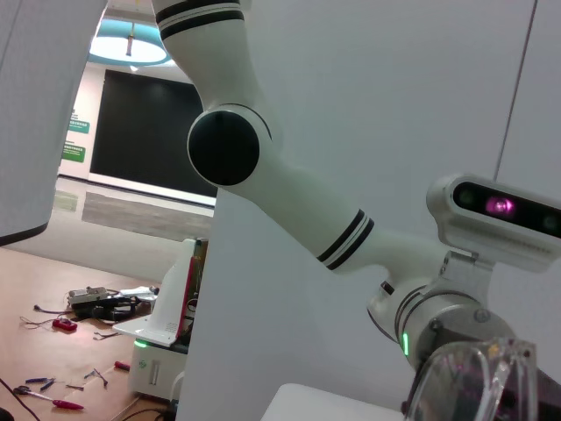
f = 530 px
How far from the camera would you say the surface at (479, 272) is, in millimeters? Around 389 mm
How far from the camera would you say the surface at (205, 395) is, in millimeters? Around 783 mm
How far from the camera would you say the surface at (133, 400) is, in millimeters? Around 2216 mm
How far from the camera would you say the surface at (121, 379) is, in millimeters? Around 2374 mm
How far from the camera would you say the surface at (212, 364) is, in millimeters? Around 775 mm
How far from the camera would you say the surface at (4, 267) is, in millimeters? Around 3678 mm
